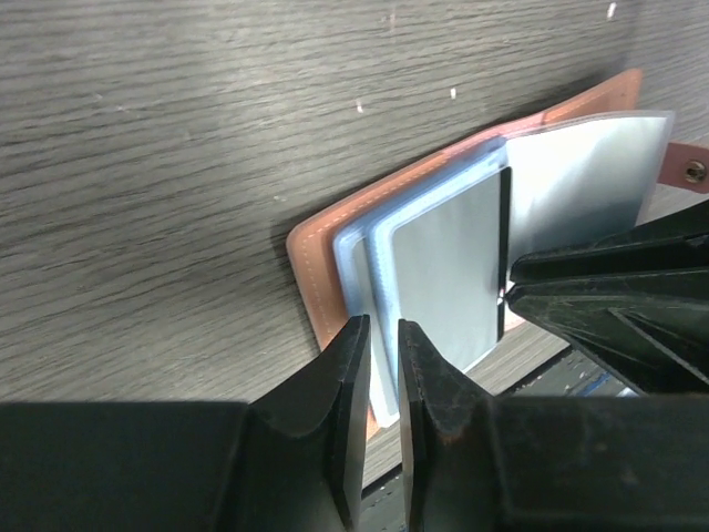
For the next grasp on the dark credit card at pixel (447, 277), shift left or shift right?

Right.

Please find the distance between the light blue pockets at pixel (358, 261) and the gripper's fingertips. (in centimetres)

2.3 centimetres.

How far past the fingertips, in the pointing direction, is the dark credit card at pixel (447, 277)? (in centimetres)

2.2 centimetres.

